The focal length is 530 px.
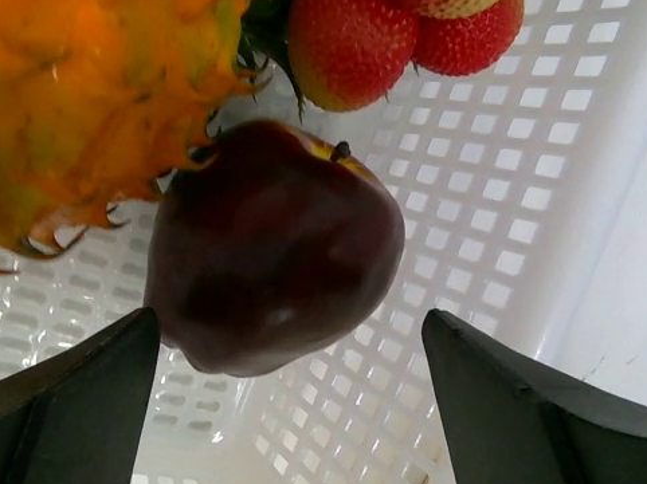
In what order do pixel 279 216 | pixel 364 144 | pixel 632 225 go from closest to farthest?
pixel 279 216 < pixel 364 144 < pixel 632 225

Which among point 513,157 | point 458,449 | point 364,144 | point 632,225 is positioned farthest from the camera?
point 632,225

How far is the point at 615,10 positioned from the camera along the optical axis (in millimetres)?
157

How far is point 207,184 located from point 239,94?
2.9 cm

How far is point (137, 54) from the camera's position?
0.314 ft

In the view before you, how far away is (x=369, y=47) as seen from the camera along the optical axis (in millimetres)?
145

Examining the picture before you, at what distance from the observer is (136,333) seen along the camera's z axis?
4.98 inches

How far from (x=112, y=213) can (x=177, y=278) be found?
0.178 feet

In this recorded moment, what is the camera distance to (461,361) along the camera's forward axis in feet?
0.40

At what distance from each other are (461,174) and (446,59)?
0.129 ft

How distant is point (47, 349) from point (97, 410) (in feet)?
0.34

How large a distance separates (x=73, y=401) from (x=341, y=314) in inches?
3.28

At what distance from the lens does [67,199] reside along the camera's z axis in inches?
3.97

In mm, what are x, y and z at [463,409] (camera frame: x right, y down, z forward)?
(32, 38, 119)

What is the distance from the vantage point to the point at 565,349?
1.048ft

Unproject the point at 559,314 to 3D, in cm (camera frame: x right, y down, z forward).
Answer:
(6.8, 2.1, 15.3)

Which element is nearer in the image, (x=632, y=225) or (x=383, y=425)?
(x=383, y=425)

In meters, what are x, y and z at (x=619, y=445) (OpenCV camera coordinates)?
(0.036, 0.025, 0.063)

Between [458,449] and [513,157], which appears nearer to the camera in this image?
[458,449]

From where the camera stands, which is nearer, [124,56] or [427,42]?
[124,56]

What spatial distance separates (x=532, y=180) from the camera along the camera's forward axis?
0.535 feet

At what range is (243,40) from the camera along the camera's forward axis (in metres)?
0.15

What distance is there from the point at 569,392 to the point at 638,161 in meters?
0.09
